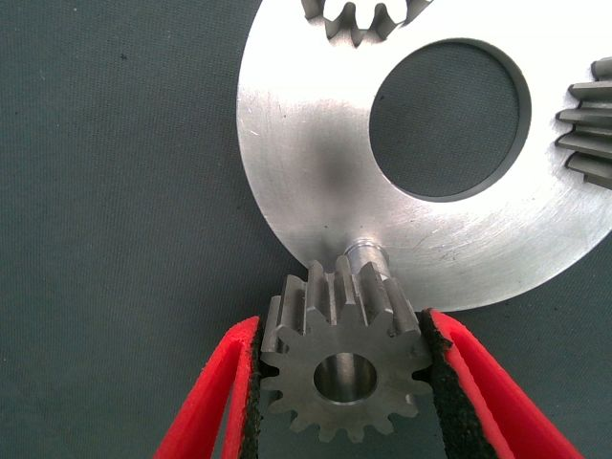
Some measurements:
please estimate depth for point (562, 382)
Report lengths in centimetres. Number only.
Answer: 15.9
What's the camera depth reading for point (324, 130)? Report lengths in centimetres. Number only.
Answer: 12.1
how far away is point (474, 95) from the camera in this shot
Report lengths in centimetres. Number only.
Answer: 12.0
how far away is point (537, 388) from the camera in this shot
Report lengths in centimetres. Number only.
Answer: 16.0
